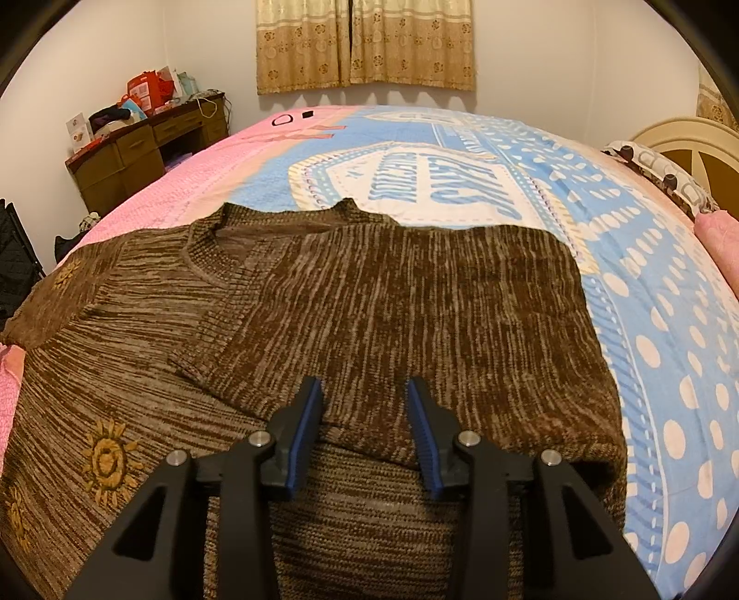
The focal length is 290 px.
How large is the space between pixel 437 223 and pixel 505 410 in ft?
0.51

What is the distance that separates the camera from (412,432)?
96mm

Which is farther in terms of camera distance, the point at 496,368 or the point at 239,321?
the point at 239,321

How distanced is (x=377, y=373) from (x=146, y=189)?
0.53 m

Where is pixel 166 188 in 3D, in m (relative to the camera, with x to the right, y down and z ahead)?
(-0.312, -0.205, 0.343)

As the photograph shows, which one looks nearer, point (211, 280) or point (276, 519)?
point (276, 519)

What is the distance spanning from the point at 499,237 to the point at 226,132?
2.21 m

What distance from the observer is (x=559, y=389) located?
0.343ft

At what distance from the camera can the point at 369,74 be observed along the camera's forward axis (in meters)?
1.28

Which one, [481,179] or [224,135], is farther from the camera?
[224,135]

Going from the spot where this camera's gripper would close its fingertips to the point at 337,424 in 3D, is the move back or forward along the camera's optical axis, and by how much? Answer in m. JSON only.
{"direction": "back", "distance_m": 0.023}

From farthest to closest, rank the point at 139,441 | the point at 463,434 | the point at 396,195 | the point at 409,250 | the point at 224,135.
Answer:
1. the point at 224,135
2. the point at 396,195
3. the point at 409,250
4. the point at 139,441
5. the point at 463,434

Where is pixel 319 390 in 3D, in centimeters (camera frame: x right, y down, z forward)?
(-1.6, 2.9, 10.5)

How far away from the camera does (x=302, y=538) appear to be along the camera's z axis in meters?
0.08

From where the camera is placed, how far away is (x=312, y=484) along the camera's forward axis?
0.09 metres

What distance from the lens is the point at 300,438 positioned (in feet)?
0.24

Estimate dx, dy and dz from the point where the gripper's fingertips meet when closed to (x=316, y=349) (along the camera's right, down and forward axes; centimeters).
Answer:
(-2.2, -2.0, 0.3)

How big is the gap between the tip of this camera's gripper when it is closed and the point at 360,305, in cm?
4.7

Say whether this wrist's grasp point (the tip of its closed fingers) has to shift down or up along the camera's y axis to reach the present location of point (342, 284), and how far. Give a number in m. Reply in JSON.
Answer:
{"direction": "up", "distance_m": 0.055}

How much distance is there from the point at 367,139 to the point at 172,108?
155.1cm

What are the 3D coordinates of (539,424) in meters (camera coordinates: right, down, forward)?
(0.074, 0.045, 0.094)

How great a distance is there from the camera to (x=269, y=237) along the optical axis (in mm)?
207

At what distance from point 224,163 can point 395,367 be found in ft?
1.49

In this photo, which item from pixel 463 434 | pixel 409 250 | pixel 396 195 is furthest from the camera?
pixel 396 195

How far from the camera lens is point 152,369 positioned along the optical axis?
0.12m

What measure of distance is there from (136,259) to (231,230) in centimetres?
9.9

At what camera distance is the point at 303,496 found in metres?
0.09
